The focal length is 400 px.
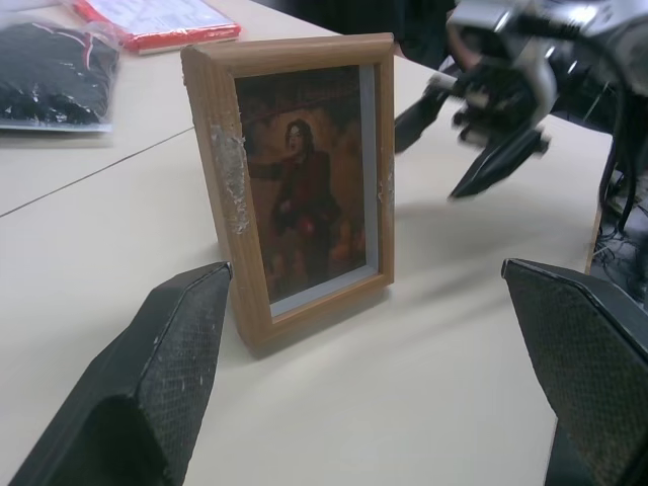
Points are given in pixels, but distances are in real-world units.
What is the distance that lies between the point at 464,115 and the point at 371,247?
0.416ft

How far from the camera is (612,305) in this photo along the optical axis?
0.068 m

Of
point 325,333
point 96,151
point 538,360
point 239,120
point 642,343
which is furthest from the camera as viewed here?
point 96,151

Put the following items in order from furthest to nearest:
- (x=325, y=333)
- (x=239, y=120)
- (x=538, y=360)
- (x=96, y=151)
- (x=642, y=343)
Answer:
(x=96, y=151) → (x=325, y=333) → (x=239, y=120) → (x=538, y=360) → (x=642, y=343)

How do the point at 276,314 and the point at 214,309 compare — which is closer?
the point at 214,309

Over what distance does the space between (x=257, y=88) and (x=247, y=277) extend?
9.3cm

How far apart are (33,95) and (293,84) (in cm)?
28.8

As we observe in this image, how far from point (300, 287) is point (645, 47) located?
25.5cm

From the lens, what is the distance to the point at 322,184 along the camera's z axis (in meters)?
0.224

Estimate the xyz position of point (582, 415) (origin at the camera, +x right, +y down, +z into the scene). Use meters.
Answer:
(0.046, 0.031, 0.071)

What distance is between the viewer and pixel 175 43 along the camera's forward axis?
1.724ft

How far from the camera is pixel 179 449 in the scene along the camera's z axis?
0.216 feet

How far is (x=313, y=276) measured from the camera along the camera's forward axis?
23.9 cm

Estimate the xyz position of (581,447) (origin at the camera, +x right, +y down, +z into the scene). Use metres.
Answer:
(0.047, 0.037, 0.071)

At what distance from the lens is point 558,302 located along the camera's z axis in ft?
0.257

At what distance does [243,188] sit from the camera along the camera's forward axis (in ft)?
0.641

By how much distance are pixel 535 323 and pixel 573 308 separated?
0.015 meters

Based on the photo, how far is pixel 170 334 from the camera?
0.065 m

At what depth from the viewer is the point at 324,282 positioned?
24.5 cm

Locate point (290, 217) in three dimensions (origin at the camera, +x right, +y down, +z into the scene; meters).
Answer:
(-0.018, -0.015, 0.219)

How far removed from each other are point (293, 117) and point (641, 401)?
0.584 feet

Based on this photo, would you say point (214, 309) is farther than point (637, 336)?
Yes

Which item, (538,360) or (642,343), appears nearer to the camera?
(642,343)
